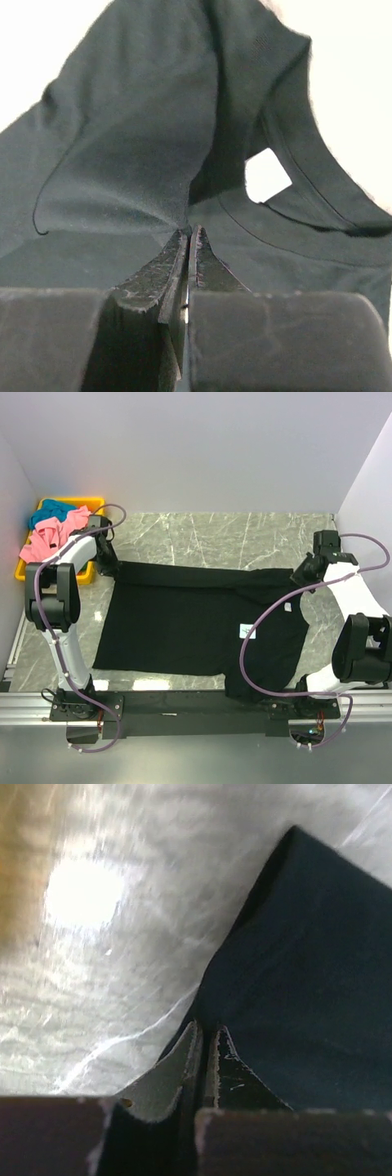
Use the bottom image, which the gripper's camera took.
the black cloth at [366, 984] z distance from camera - 167 millimetres.
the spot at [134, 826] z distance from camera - 133 millimetres.
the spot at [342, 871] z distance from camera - 143 millimetres.
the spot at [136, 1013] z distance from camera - 171 millimetres.
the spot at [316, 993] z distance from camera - 167 millimetres.
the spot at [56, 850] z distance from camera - 136 millimetres.
